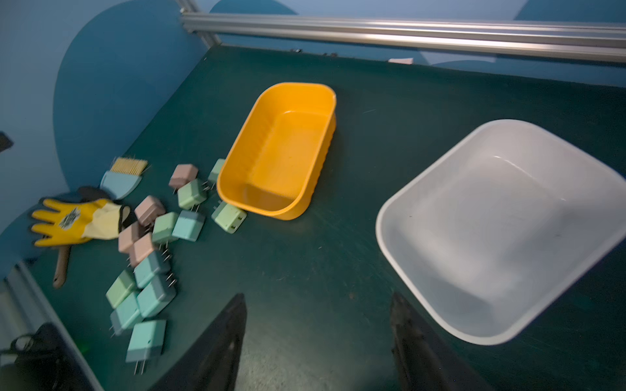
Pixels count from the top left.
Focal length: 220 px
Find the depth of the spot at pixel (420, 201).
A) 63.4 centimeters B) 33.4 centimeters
B
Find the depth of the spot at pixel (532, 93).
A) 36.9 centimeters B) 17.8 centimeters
A
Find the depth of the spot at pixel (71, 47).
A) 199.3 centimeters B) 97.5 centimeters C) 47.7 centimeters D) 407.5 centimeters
C
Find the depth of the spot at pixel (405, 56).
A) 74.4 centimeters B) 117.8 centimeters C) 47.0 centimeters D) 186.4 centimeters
C
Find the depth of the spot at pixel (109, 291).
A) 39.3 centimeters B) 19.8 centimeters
A
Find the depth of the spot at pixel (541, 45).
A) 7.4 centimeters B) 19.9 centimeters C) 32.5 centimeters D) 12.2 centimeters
C
